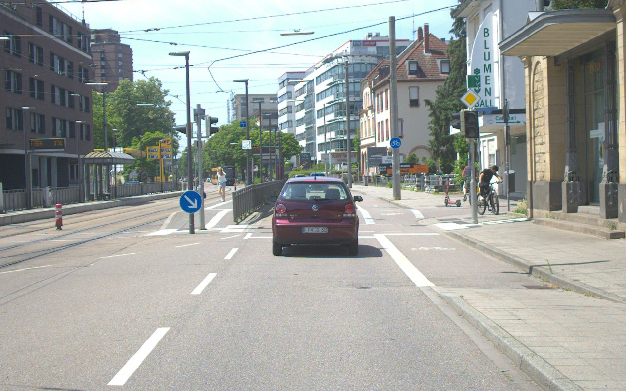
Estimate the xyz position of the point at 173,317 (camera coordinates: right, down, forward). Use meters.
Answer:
(-1.40, 1.28, 11.35)

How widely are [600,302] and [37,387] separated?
22.0ft

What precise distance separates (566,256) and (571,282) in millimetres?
3146

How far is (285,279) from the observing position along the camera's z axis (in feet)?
50.8

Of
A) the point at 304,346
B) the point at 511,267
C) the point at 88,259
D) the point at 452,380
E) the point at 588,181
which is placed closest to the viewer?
the point at 452,380

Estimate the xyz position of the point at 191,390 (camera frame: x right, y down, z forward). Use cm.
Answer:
(-82, 136, 769)

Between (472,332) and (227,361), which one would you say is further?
(472,332)

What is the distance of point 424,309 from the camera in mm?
12142

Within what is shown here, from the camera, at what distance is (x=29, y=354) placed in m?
9.42

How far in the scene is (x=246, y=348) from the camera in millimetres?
9462

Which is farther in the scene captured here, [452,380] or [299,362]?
[299,362]

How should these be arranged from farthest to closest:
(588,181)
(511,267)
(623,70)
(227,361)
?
(588,181) > (623,70) > (511,267) > (227,361)

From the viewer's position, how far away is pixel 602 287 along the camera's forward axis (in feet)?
45.2

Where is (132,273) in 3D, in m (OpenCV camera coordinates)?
(-2.66, 1.21, 16.65)

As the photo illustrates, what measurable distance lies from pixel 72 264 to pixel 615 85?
11474 mm

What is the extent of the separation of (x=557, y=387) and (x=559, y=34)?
693 inches

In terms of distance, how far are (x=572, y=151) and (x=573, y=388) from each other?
826 inches

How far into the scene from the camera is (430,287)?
573 inches

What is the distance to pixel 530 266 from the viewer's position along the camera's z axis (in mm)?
18005

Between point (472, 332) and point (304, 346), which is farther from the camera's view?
point (472, 332)

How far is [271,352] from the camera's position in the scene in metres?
9.24

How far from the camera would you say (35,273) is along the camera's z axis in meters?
17.4

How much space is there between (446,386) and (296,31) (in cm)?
4942
